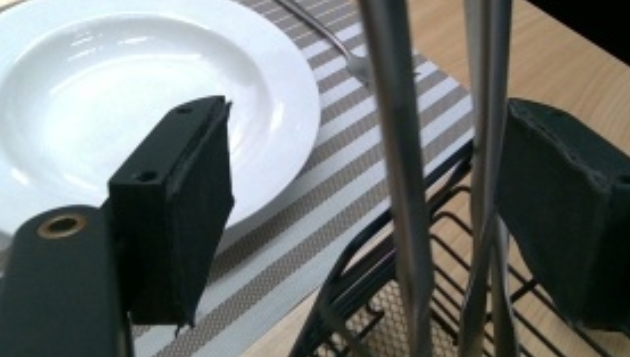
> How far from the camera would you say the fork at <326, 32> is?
The fork at <326, 32> sits about 0.395m away.
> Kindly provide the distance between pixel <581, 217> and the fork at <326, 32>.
The distance is about 0.344m.
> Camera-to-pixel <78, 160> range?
Approximately 0.284m.
